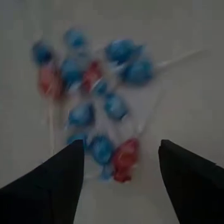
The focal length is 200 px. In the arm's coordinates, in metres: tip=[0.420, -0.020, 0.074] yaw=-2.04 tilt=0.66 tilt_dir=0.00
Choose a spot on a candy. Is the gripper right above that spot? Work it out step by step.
Candy: at (81, 115)
Where the gripper would land: (145, 151)
Error right in the image ≈ -0.055 m
Error up in the image ≈ 0.033 m
Image right, in the arm's axes = (cos(yaw), sin(yaw)) = (cos(-2.04), sin(-2.04)) = (-0.452, -0.892)
Image up, in the arm's axes = (-sin(yaw), cos(yaw)) = (0.892, -0.452)
Move = error right × image right + error up × image up = -0.055 × (-0.452, -0.892) + 0.033 × (0.892, -0.452) = (0.054, 0.034) m
Goal = tip + move = (0.420, -0.020) + (0.054, 0.034) = (0.474, 0.014) m
Length of the move = √(0.054² + 0.034²) = 0.064 m
Lined up (within 0.02 m)? 0.064 ≥ 0.02, so no
